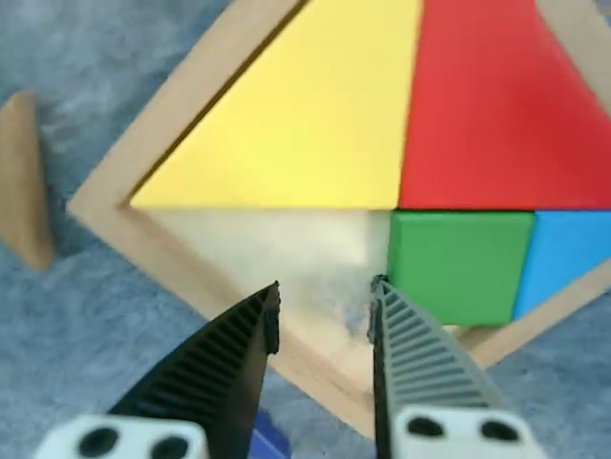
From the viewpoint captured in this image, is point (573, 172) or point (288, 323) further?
point (288, 323)

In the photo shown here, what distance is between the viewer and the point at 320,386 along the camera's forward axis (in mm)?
144

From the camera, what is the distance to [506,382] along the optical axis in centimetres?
14.3

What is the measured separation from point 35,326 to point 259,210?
8.6cm

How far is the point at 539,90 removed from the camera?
0.10 m

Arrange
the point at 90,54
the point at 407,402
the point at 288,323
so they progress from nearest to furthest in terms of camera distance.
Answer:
1. the point at 407,402
2. the point at 90,54
3. the point at 288,323

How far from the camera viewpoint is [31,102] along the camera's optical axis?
0.359ft

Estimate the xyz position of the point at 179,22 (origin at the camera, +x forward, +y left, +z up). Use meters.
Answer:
(0.101, 0.030, 0.048)

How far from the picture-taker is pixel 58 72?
10.6cm

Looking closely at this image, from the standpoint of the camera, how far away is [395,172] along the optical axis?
107 mm

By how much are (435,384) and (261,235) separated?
6.0 cm

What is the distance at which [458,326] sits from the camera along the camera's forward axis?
13.0 cm

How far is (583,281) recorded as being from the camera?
0.12 meters

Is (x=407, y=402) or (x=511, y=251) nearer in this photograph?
(x=407, y=402)

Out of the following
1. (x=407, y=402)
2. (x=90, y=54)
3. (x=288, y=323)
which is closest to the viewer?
(x=407, y=402)

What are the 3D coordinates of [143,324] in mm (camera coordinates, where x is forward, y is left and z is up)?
(138, 52, -30)

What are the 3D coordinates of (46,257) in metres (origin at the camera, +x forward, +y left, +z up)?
(0.126, 0.076, -0.008)

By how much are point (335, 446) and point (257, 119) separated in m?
0.12

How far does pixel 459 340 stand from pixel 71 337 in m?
0.12

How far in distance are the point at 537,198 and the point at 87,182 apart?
0.12m

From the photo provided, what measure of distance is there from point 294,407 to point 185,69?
11.4 centimetres

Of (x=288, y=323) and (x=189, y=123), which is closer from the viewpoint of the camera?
(x=189, y=123)

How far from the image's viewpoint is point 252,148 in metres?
0.11
